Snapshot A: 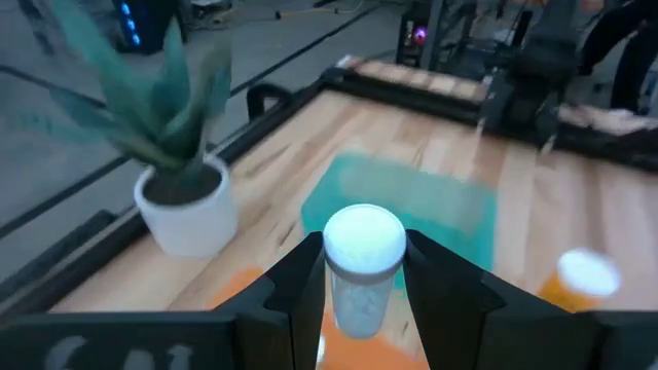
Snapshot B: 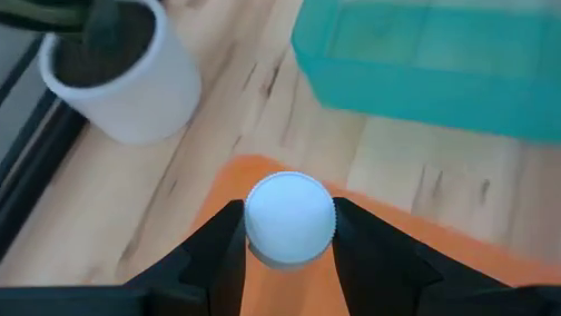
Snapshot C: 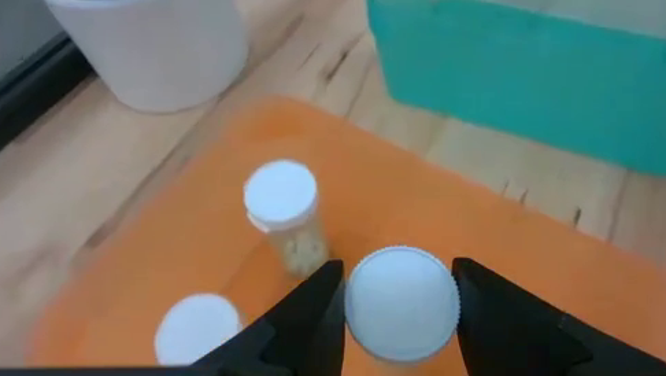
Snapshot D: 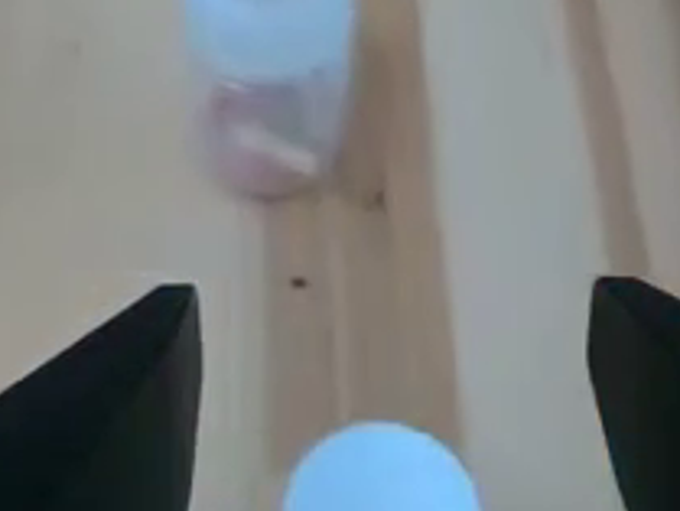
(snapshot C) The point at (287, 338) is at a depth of 66 millimeters.
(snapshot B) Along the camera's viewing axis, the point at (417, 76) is 205 millimeters out.
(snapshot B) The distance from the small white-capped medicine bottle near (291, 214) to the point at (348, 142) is 169 millimeters.
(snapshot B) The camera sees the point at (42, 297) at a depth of 34 millimeters.
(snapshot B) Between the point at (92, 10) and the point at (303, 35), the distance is 128 millimeters.
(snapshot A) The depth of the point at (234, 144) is 506 millimeters.
